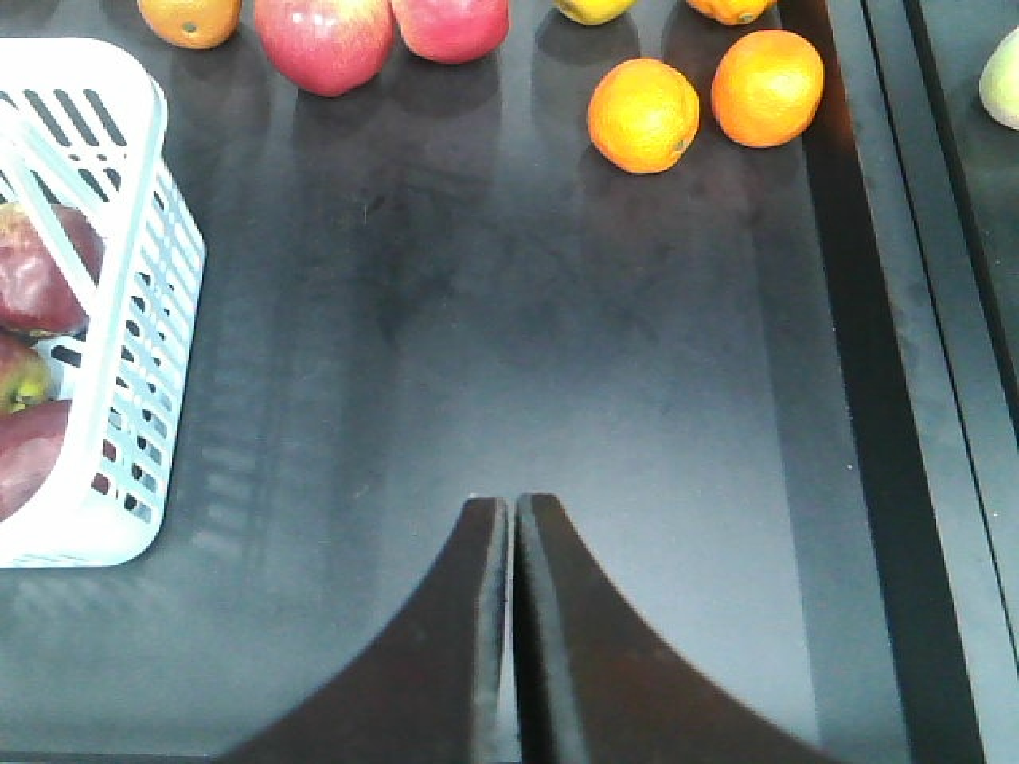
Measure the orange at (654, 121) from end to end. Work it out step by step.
Real size ≈ 7.3 cm
Opposite edges: (597, 84), (689, 145)
Apparent size = √((689 − 597)² + (145 − 84)²) = 110 px
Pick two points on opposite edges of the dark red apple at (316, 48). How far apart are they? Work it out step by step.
Real size ≈ 8.6 cm
Opposite edges: (263, 48), (390, 48)
Apparent size = 390 − 263 = 127 px
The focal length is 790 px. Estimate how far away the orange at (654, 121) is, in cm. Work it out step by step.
Distance = focal length × real size / apparent size = 790 × 7.3 / 110 = 52.4 cm
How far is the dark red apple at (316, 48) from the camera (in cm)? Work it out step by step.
Distance = focal length × real size / apparent size = 790 × 8.6 / 127 = 53.5 cm
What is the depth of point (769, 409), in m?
0.487
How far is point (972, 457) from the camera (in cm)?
41.3
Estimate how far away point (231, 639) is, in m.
0.434
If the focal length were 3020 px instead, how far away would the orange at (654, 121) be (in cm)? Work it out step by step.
Distance = focal length × real size / apparent size = 3020 × 7.3 / 110 = 200.4 cm
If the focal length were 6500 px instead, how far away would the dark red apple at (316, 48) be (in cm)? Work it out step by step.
Distance = focal length × real size / apparent size = 6500 × 8.6 / 127 = 440.2 cm
